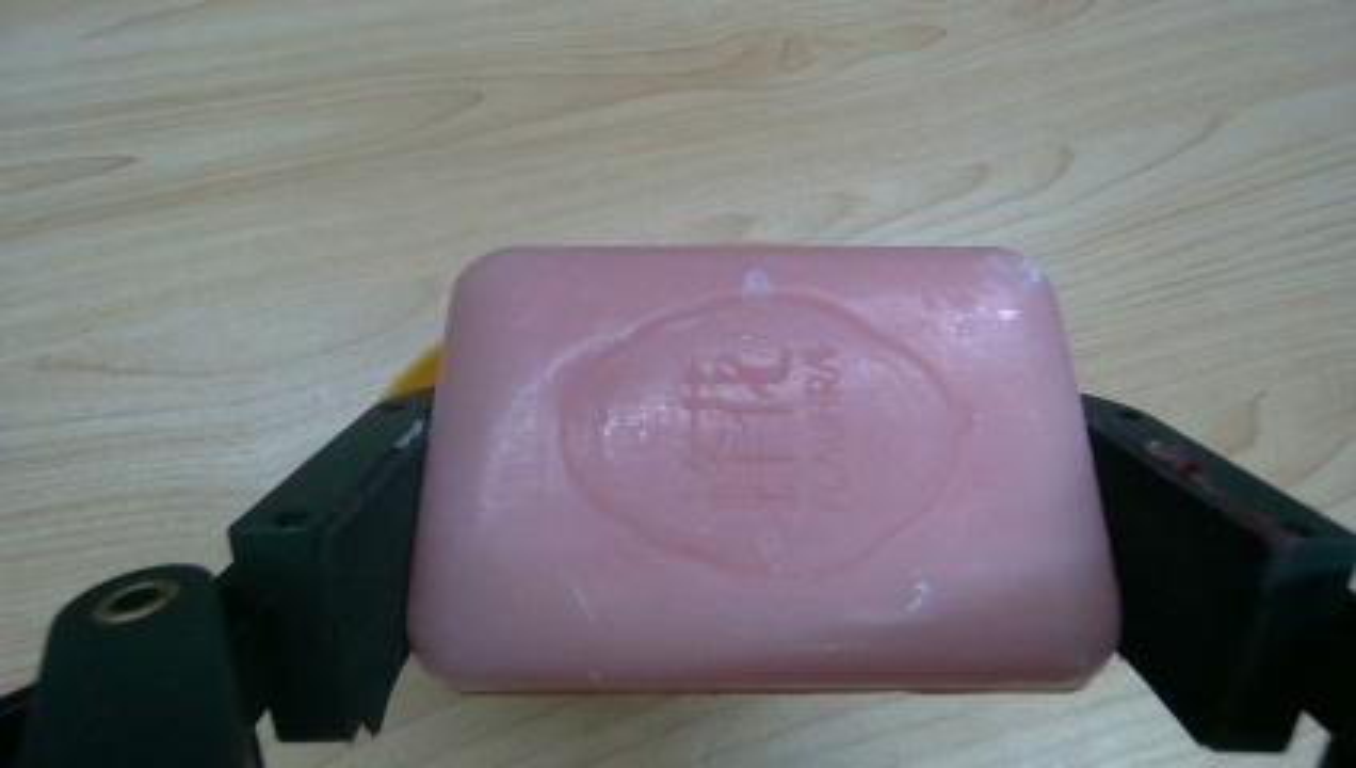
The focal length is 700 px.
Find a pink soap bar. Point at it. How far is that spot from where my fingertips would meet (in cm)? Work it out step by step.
Where the fingertips would meet: pixel (737, 430), depth ≈ 11.4 cm
Pink soap bar: pixel (759, 484), depth ≈ 7.6 cm
Forward = object depth - fingertip depth = 7.6 - 11.4 = -3.8 cm
Right of the fingertips ≈ -0.1 cm
Down from the fingertips ≈ 0.3 cm
Total distance = sqrt(forward^2 + right^2 + down^2) = sqrt((-3.8)^2 + (-0.1)^2 + 0.3^2) = 3.8 cm
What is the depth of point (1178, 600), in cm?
7.1
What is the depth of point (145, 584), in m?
0.06
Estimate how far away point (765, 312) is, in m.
0.08
